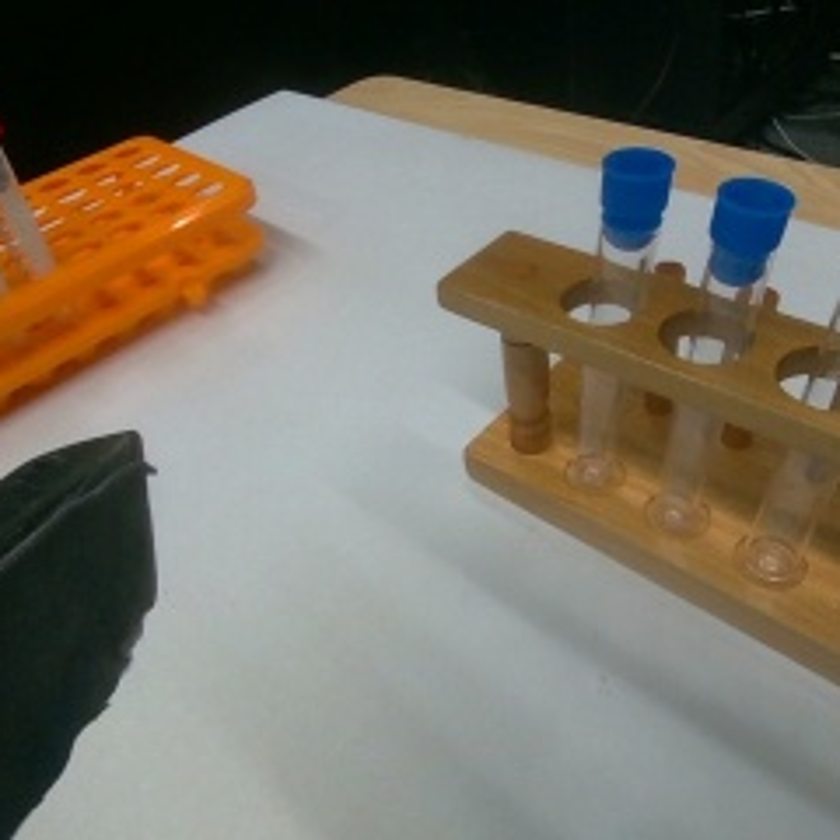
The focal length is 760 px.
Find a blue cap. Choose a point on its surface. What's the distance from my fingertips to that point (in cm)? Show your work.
Where the fingertips would meet: at (503, 463), depth ≈ 11.2 cm
Blue cap: at (638, 166), depth ≈ 17.2 cm
Ahead = object depth − fingertip depth = 17.2 − 11.2 = 6.0 cm
Right of the fingertips ≈ 3.5 cm
Down from the fingertips ≈ -6.4 cm
Straight-line distance = √(ahead² + right² + down²) = √(6.0² + 3.5² + (-6.4)²) = 9.4 cm
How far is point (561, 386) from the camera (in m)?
0.286
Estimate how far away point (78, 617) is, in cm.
7.1
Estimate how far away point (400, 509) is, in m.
0.273
